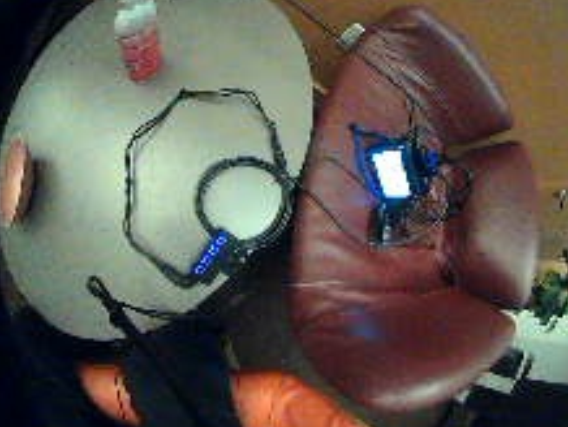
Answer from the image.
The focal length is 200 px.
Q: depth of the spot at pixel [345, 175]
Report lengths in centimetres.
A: 39.6
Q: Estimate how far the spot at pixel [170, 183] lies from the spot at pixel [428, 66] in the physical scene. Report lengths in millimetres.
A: 737
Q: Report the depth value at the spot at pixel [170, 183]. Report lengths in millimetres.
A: 307
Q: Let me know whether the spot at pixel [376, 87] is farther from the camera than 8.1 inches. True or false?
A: True
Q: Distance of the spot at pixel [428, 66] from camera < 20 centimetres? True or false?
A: False
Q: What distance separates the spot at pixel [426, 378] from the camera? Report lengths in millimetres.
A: 161
